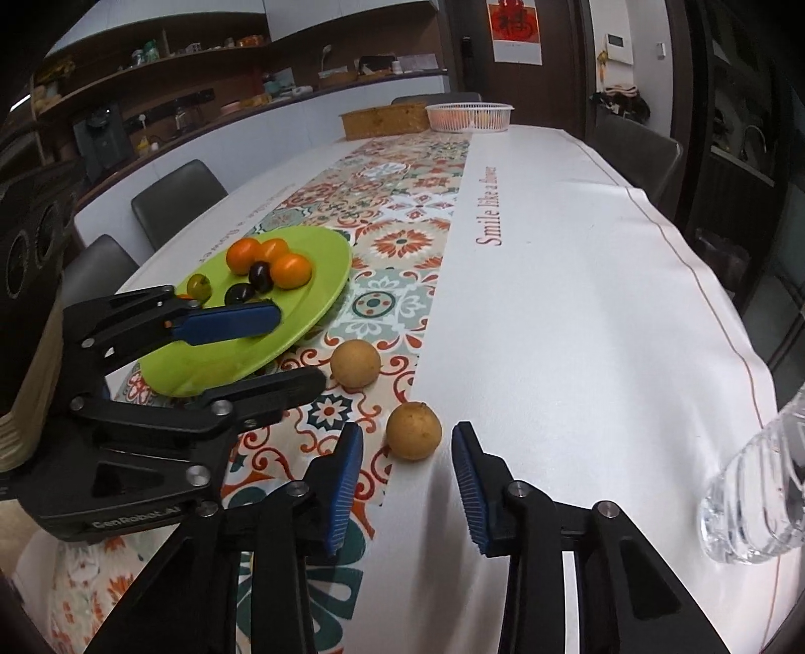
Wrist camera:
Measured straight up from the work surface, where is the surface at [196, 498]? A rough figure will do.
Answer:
~8 cm
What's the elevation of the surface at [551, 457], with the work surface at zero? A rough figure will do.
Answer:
~0 cm
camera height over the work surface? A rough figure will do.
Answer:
~14 cm
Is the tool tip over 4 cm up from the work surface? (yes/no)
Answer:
No
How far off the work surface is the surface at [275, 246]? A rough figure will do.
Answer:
~3 cm
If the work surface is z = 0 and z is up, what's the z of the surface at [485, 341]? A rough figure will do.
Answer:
~0 cm
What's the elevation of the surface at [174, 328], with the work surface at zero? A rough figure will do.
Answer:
~8 cm
